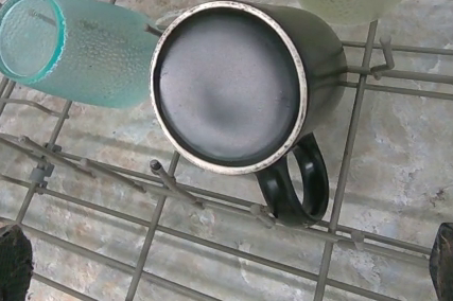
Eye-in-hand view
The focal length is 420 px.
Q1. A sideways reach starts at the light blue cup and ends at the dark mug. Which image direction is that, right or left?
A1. right

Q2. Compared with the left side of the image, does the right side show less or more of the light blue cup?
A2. less

